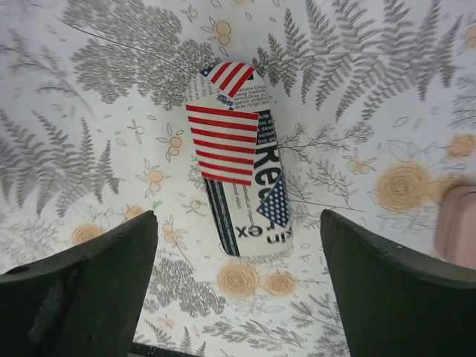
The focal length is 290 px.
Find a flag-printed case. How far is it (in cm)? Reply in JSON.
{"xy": [228, 113], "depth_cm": 19.9}
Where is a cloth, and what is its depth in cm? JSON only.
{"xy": [370, 78], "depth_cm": 22.2}
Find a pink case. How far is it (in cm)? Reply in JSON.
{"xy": [455, 242], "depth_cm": 23.1}
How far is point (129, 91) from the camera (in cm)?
23.5
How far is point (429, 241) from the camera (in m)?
0.261
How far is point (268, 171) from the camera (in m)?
0.209
